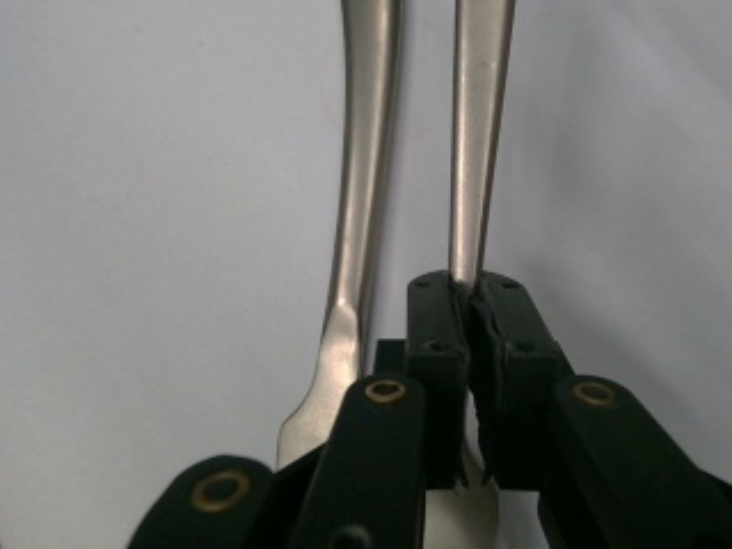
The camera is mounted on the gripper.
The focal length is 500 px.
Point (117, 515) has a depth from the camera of 14.1 cm.
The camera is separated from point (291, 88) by 14.4 cm.
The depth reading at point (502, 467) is 7.3 cm.
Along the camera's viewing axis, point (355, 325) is 13.0 cm out.
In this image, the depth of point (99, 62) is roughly 16.1 cm.
